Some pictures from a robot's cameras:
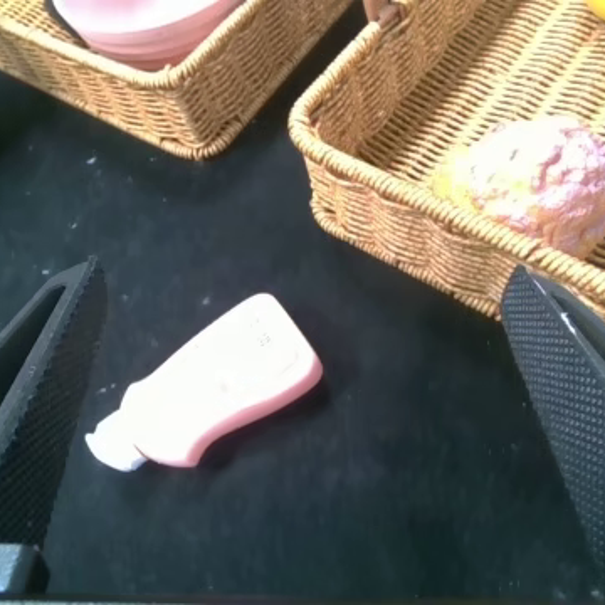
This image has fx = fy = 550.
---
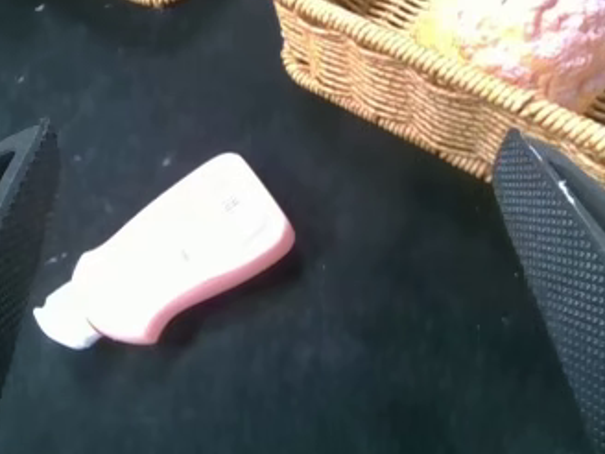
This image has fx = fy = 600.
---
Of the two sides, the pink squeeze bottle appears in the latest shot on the left.
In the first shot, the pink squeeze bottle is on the left.
